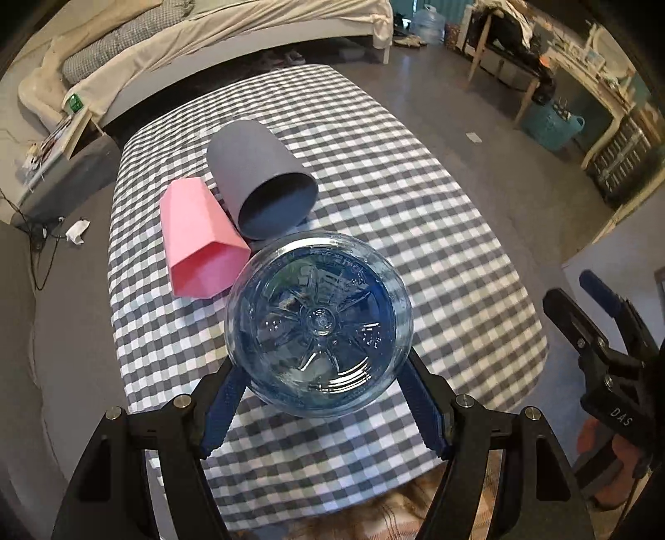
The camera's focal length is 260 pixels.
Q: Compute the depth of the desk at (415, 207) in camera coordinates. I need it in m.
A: 0.224 metres.
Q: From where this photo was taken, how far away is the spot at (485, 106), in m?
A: 1.079 metres.
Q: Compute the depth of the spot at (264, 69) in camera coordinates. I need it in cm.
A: 117.0 centimetres.
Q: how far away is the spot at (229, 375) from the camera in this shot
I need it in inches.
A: 3.4 inches.
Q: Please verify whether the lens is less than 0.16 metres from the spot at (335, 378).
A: Yes.
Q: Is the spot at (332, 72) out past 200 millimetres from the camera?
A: Yes.
